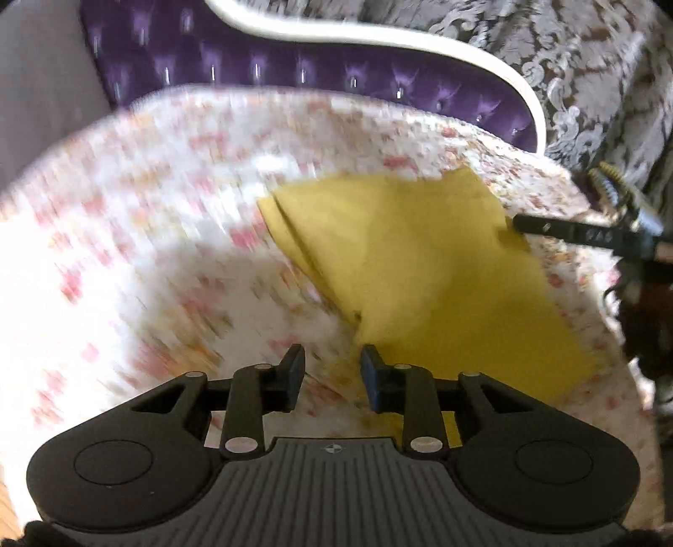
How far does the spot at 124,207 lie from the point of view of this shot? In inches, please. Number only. 9.3
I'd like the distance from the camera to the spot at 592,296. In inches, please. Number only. 10.7
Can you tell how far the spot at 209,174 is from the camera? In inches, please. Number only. 11.4
